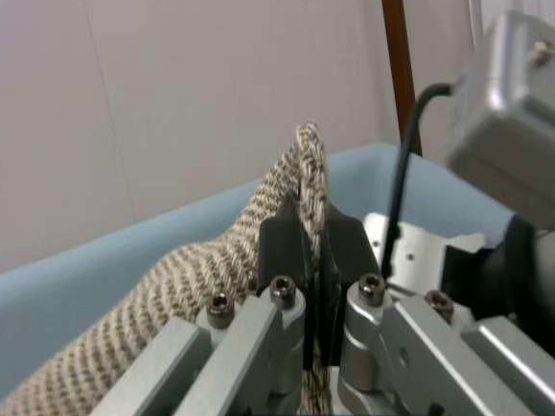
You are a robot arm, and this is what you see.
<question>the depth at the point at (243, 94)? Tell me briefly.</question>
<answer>The camera is separated from the point at (243, 94) by 0.794 m.</answer>
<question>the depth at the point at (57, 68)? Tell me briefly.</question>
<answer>The camera is separated from the point at (57, 68) by 0.655 m.</answer>
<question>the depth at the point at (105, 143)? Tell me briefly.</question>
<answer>The camera is separated from the point at (105, 143) by 0.697 m.</answer>
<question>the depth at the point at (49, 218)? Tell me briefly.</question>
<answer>The camera is separated from the point at (49, 218) by 0.667 m.</answer>
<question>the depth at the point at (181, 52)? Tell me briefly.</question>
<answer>The camera is separated from the point at (181, 52) by 0.737 m.</answer>
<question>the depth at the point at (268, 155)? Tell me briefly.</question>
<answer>The camera is separated from the point at (268, 155) by 0.830 m.</answer>
